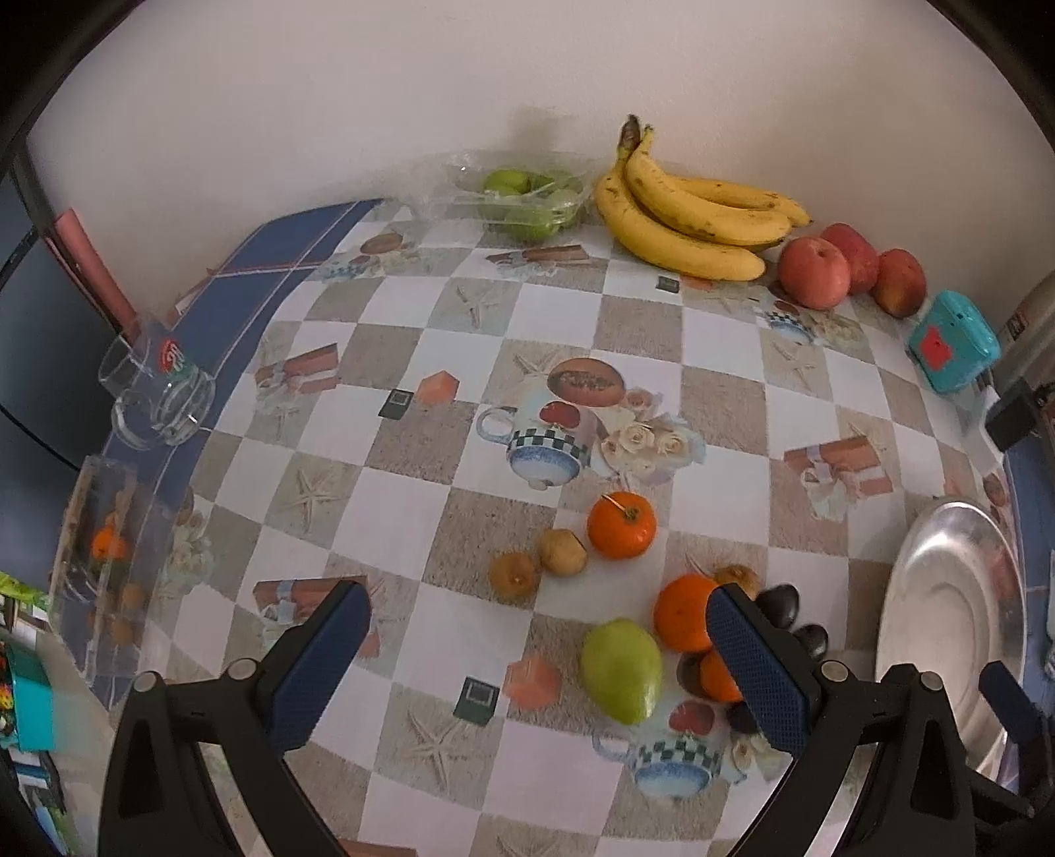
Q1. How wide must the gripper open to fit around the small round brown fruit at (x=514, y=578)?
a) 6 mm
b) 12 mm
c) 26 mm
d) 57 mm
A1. c) 26 mm

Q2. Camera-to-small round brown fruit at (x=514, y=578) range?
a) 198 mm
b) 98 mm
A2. a) 198 mm

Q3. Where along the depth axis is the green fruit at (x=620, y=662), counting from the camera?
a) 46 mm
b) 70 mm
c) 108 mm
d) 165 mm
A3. d) 165 mm

